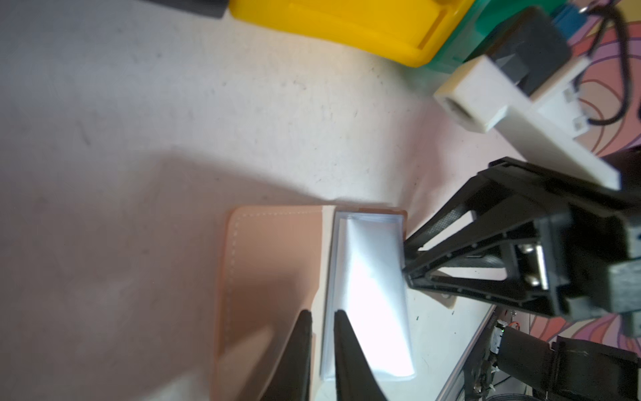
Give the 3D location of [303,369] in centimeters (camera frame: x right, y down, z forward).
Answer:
(-0.5, 4.7, 6.6)

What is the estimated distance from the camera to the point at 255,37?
0.10 metres

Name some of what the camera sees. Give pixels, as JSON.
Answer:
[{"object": "card holder", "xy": [270, 264]}]

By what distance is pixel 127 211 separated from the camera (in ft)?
0.25

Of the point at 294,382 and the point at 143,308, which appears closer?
the point at 294,382

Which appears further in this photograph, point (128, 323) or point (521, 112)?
point (521, 112)

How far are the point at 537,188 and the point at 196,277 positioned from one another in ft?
0.60

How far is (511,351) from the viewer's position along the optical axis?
1.072ft

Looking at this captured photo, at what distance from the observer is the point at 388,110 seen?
15.5cm

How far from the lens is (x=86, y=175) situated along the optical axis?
6.9 centimetres

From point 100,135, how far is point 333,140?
0.313 ft

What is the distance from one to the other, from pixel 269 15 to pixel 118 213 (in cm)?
7.8

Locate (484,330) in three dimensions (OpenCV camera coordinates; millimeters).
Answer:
(247, 188, 339)

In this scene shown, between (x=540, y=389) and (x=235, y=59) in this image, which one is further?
(x=540, y=389)

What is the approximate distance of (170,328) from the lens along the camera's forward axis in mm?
88

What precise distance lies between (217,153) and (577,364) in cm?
45.0

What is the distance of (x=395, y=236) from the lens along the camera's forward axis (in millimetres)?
165

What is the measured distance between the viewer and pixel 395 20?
0.10m
